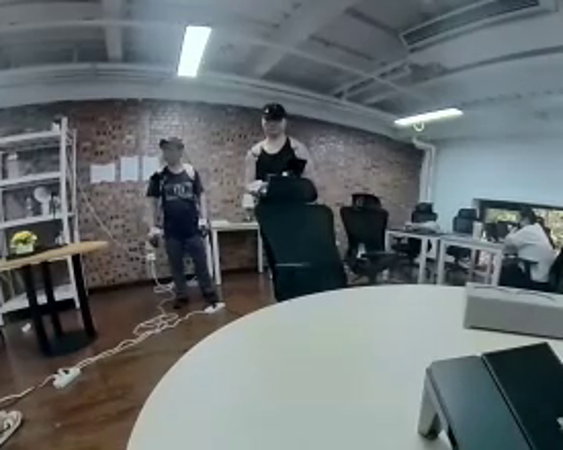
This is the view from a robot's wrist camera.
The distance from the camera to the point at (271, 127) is 246.1 centimeters.
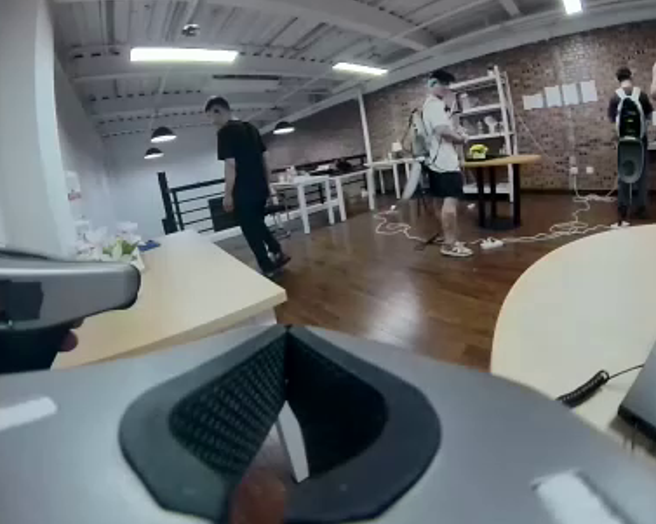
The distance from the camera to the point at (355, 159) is 550.7 centimeters.
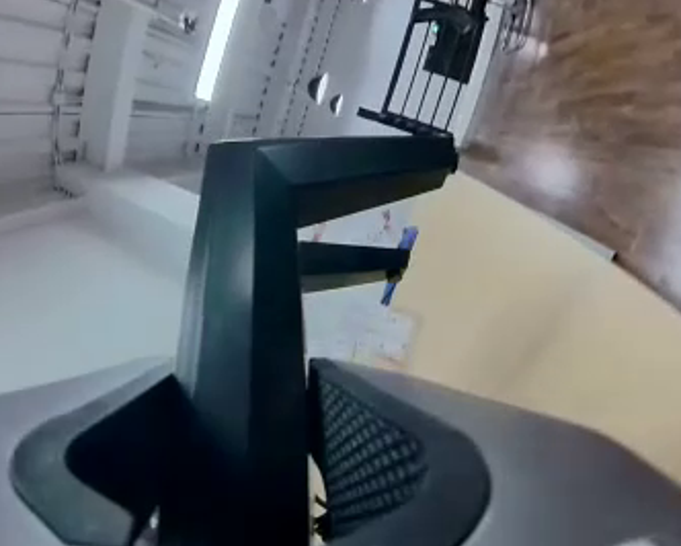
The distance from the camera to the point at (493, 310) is 41.6 centimeters.
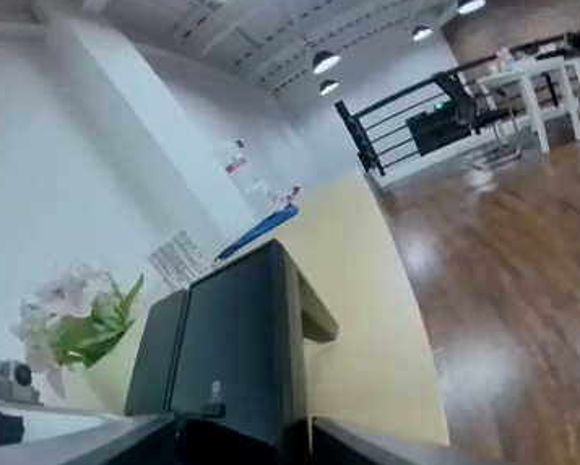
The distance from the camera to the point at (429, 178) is 277.3 centimeters.
